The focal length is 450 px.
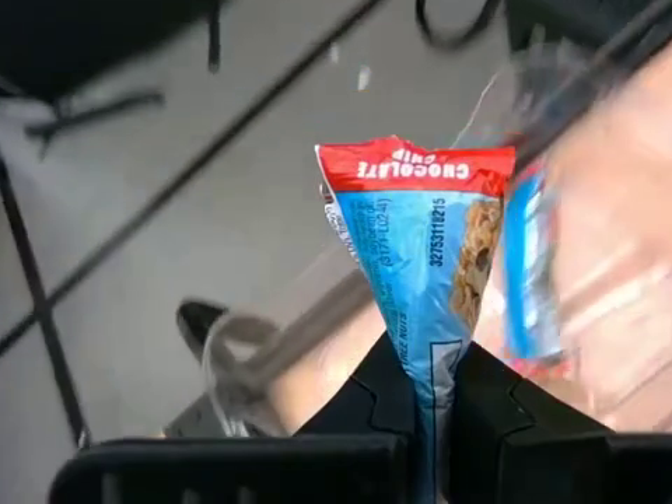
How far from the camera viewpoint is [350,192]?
8.0cm

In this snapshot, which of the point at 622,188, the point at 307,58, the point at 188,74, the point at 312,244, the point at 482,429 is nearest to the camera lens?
the point at 482,429

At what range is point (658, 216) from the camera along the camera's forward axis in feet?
0.89

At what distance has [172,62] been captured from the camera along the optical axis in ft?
5.97

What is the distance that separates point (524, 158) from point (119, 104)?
1934 mm

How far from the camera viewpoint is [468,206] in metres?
0.07

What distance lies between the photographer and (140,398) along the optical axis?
1.44m

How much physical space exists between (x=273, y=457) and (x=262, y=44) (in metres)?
1.78

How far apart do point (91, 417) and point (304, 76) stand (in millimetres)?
1301

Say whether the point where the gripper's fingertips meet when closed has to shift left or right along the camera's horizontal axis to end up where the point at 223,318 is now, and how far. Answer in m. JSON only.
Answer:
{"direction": "left", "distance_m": 0.102}

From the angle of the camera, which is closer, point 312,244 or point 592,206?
point 592,206

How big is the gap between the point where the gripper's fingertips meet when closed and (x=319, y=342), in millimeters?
249

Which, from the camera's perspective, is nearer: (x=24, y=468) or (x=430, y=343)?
(x=430, y=343)

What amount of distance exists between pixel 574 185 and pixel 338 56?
1.31m

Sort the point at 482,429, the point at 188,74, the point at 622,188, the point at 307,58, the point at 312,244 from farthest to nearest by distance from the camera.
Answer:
1. the point at 188,74
2. the point at 307,58
3. the point at 312,244
4. the point at 622,188
5. the point at 482,429

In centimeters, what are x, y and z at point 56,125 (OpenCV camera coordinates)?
(-119.3, -54.4, 204.3)

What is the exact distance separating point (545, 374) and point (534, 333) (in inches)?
1.03

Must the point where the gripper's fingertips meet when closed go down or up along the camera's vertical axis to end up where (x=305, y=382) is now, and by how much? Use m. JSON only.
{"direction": "down", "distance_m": 0.079}

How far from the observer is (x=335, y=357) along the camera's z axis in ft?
1.12

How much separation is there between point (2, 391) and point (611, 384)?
6.840ft

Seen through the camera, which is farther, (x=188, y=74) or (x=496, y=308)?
(x=188, y=74)

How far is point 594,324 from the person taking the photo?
269 millimetres

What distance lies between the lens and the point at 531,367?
0.913ft

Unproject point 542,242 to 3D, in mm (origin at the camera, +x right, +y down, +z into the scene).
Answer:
(141, -6, 297)

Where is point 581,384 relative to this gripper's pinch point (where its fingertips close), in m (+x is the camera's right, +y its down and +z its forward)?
(0.131, 0.061, 0.155)

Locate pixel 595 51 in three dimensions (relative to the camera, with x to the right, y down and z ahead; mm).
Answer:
(189, -146, 313)

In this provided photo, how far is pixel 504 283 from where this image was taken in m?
0.30
